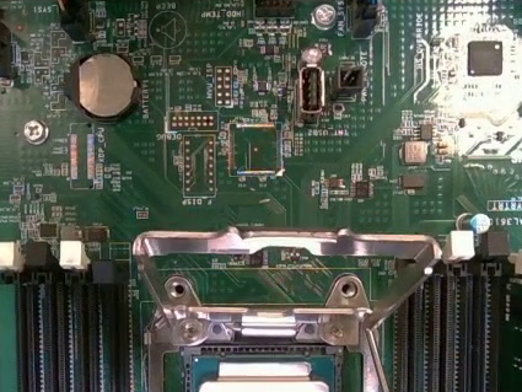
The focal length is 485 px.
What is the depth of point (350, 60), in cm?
15.6
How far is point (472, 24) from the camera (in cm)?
15.5
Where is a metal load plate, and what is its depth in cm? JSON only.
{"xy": [282, 268], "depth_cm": 16.0}
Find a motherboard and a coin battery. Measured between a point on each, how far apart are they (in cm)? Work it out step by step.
Motherboard: pixel (252, 144), depth ≈ 15.8 cm
Coin battery: pixel (106, 86), depth ≈ 15.4 cm
Gap across the image ≈ 5.0 cm
Depth gap = 15.8 − 15.4 = 0.4 cm
Total distance = √(gap across the image² + depth gap²) = √(5.0² + 0.4²) = 5.0 cm
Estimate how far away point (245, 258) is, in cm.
16.0
